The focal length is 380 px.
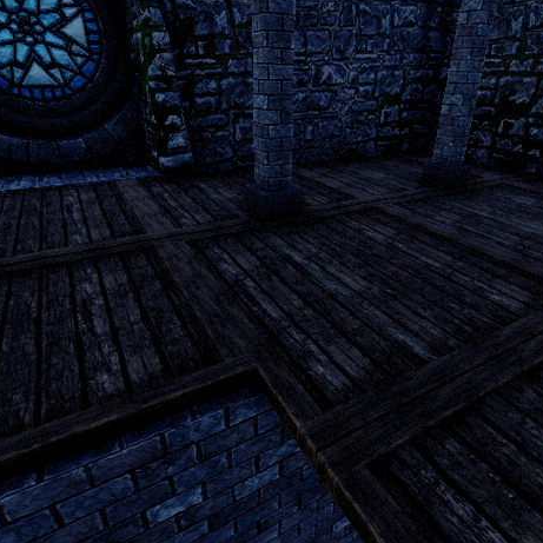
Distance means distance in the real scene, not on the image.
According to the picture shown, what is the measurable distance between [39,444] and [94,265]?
2.06 meters

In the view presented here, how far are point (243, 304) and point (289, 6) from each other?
122 inches

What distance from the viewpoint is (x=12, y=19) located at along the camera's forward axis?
5851 millimetres

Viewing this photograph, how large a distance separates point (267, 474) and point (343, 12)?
7674 mm

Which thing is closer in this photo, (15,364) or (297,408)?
(297,408)

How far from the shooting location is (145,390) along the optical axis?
222 cm

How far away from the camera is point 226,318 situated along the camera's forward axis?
284 cm

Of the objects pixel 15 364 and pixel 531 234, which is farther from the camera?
pixel 531 234

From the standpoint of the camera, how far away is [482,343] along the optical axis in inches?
99.7

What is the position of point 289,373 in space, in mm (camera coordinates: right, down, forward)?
(116, 621, 2310)

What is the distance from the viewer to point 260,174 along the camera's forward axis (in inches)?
181

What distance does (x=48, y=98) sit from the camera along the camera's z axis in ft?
21.2

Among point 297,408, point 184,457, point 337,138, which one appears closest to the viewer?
point 297,408

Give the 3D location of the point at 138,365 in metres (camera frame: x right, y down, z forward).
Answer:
(-0.83, 0.59, 2.45)

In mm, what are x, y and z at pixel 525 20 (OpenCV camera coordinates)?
(4752, -4680, 6596)

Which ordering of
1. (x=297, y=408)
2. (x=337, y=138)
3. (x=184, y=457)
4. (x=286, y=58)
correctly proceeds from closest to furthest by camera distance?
1. (x=297, y=408)
2. (x=184, y=457)
3. (x=286, y=58)
4. (x=337, y=138)

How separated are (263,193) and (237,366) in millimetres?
2645

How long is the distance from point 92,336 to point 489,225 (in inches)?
181

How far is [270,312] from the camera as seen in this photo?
296 centimetres

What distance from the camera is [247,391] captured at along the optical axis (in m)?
2.40

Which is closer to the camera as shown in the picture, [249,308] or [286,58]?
[249,308]

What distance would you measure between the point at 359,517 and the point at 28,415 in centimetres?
177

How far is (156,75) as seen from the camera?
576 cm
